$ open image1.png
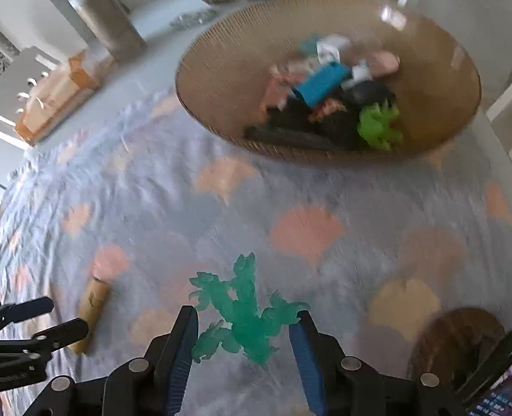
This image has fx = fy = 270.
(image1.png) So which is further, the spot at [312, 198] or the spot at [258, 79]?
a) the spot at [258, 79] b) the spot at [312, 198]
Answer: a
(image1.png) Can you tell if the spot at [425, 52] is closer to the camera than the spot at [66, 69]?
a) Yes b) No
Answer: a
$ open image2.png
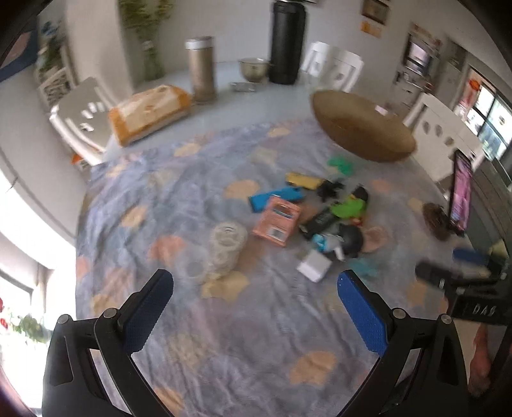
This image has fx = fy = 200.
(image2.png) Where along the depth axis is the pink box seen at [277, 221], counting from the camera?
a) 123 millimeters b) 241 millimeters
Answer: b
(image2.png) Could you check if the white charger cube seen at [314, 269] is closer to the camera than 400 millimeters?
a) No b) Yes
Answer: b
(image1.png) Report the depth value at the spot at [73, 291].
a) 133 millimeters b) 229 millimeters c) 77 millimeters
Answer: b
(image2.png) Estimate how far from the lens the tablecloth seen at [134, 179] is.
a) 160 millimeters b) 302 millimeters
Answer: b
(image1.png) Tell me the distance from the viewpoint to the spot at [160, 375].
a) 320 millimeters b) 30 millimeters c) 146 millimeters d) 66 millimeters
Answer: d
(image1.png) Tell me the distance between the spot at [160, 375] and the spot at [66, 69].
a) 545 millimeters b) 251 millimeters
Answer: a
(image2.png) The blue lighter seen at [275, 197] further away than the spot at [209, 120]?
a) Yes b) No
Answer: b
